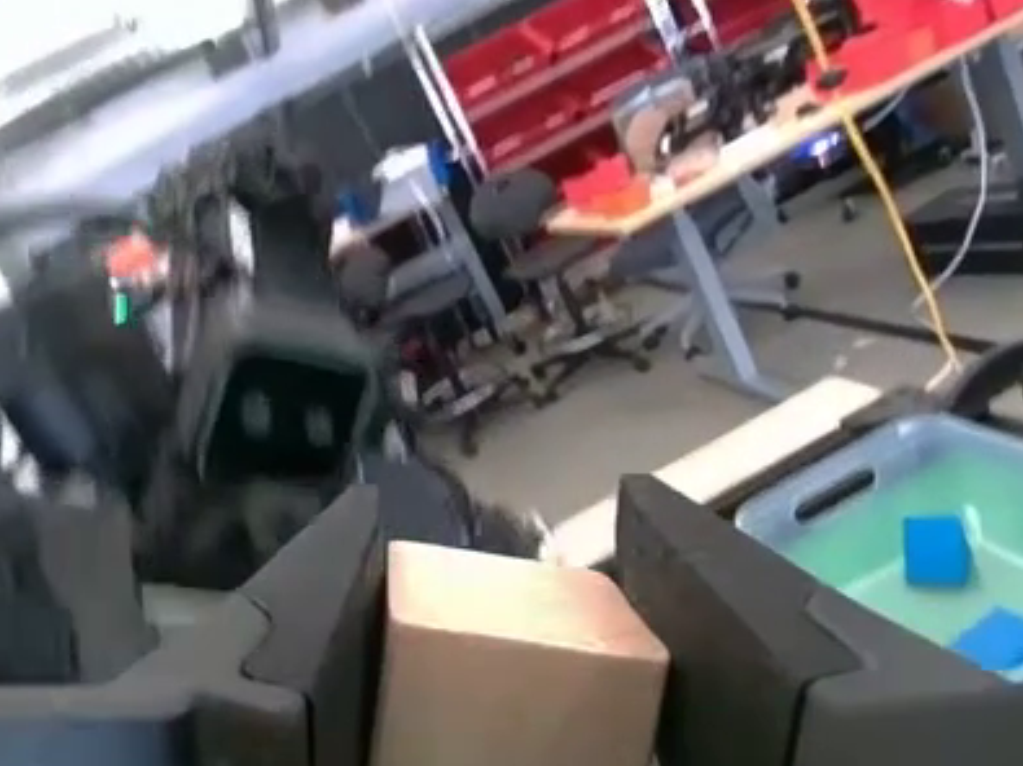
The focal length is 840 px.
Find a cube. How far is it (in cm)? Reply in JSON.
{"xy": [933, 534], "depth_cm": 48.7}
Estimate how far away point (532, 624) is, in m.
0.093
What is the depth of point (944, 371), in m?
2.218
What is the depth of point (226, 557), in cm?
22.7
